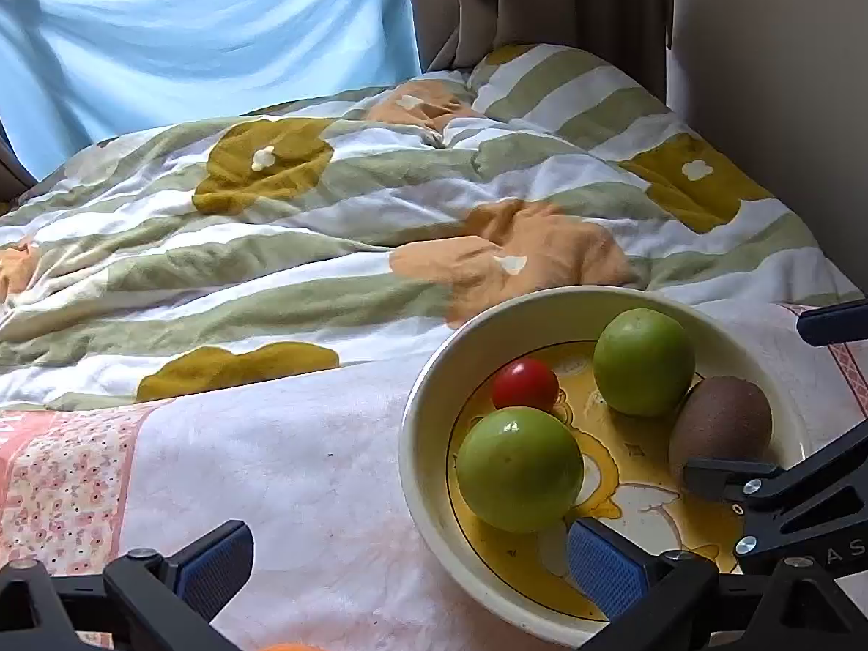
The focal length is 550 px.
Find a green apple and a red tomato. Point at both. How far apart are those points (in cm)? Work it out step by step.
Green apple: pixel (518, 468), depth: about 21.2 cm
Red tomato: pixel (526, 381), depth: about 26.1 cm
Gap across the image: about 3.8 cm
Depth gap = 26.1 - 21.2 = 4.9 cm
Distance = sqrt(gap across the image^2 + depth gap^2) = sqrt(3.8^2 + 4.9^2) = 6.2 cm
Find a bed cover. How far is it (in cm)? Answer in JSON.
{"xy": [17, 352], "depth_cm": 68.5}
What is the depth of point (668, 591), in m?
0.084
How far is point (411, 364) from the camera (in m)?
0.331
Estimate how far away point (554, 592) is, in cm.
21.8
